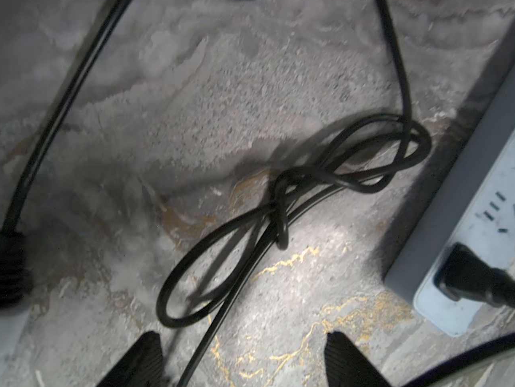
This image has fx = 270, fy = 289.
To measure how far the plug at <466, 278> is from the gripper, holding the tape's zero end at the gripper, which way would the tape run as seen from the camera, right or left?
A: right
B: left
A
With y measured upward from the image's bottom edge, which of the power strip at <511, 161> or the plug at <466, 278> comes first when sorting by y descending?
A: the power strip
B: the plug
A
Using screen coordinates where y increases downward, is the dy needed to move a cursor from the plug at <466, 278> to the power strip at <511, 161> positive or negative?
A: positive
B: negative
B
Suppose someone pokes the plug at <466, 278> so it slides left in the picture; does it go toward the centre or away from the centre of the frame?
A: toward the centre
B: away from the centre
A
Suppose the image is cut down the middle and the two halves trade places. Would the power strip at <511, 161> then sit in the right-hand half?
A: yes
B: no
B
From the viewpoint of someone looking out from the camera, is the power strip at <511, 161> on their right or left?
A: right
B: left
A
